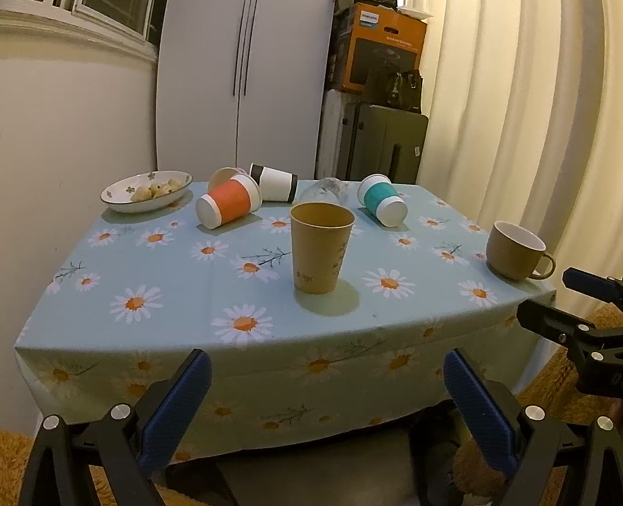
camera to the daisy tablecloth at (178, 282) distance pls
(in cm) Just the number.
32.4

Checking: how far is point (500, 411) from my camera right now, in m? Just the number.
0.061

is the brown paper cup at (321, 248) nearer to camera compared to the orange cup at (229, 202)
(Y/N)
Y.

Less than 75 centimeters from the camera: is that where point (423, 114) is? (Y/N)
N.

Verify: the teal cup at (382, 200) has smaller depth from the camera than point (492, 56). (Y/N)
Y.

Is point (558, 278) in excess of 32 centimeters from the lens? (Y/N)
Y.

